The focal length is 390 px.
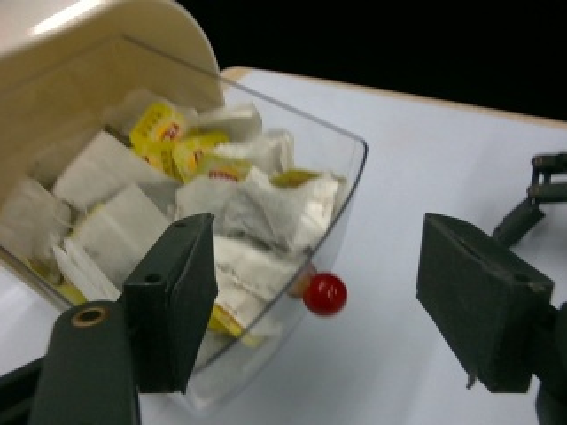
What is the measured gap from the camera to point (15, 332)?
0.30 metres

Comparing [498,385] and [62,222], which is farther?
[62,222]

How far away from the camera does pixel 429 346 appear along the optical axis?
25.1 centimetres

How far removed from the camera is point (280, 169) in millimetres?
193

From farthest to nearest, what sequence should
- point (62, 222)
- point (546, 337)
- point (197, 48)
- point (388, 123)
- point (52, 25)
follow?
point (388, 123)
point (197, 48)
point (62, 222)
point (52, 25)
point (546, 337)

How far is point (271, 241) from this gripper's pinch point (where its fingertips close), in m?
0.05

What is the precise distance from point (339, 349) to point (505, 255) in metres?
0.20

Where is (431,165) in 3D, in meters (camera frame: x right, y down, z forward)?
(0.144, -0.046, 0.372)

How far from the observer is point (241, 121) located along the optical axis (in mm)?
188

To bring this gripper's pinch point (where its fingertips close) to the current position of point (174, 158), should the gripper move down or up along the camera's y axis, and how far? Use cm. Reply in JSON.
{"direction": "up", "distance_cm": 3.5}

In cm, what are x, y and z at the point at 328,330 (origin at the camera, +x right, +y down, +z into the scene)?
(3.1, 8.2, 26.7)

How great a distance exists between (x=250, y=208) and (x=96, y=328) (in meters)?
0.10

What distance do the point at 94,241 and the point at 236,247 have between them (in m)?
0.06

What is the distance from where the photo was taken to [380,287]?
28.7cm

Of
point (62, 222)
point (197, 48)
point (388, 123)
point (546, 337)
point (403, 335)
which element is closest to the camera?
point (546, 337)

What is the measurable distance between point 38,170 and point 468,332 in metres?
0.21

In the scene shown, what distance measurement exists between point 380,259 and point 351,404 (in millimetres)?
113

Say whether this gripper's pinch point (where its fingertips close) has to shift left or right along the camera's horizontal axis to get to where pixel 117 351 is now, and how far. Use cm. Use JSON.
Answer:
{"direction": "left", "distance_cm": 3.6}

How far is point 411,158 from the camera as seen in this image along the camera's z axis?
1.256 feet

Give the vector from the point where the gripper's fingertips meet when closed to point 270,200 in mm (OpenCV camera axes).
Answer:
(-16, -12, 48)

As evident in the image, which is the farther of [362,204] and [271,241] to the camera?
[362,204]

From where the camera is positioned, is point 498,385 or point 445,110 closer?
point 498,385

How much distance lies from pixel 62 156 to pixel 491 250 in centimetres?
21.0

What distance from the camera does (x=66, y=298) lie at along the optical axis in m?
0.15

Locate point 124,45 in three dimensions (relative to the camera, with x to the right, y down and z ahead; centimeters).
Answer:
(-9.0, -9.5, 21.8)

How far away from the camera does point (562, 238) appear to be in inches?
11.69

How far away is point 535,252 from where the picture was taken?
0.29m
